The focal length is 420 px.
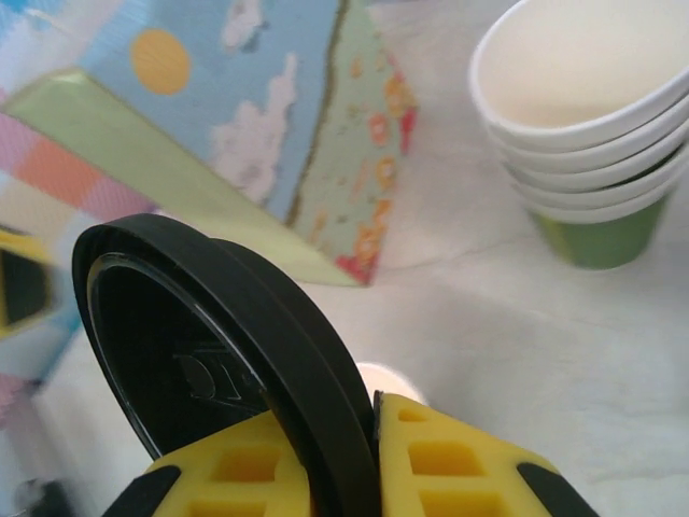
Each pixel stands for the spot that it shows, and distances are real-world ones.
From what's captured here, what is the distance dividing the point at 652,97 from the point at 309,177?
0.685 feet

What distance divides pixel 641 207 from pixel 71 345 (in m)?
0.69

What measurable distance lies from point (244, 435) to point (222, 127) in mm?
208

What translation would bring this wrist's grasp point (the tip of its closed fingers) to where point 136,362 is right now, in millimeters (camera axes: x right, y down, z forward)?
(-57, -7, 23)

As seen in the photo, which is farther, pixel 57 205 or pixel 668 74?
pixel 57 205

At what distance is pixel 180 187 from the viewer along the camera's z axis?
0.28 m

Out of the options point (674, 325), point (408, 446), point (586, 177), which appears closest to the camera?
point (408, 446)

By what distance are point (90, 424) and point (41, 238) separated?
0.27m

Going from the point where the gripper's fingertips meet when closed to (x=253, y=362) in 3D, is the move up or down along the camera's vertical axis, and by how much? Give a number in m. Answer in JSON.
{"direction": "up", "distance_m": 0.021}

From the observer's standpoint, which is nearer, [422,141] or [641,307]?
[641,307]

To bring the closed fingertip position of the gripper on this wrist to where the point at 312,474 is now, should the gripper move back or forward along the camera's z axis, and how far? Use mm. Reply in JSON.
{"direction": "back", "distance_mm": 30}

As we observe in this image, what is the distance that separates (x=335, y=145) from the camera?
1.079 feet

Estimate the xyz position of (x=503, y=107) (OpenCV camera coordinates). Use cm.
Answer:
(7.4, -6.9, 19.1)

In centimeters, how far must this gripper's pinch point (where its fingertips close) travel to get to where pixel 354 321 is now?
28.5

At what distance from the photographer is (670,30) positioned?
0.16 m

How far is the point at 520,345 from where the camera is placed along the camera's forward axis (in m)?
0.30

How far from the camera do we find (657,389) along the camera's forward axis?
0.813 ft

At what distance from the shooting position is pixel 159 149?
23.6cm

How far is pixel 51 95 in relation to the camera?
8.52 inches

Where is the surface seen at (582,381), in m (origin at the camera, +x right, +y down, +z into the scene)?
(0.156, 0.078, 0.268)

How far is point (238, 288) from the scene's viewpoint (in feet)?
0.21

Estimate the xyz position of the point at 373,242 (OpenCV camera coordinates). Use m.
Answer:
(0.031, -0.016, 0.386)

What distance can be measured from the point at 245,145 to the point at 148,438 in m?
0.18

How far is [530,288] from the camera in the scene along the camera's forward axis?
12.21 inches

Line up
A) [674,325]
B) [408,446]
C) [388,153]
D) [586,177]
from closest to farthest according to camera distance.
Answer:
[408,446]
[586,177]
[674,325]
[388,153]

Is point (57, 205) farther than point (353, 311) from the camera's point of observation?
Yes

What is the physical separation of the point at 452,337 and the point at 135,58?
0.27 metres
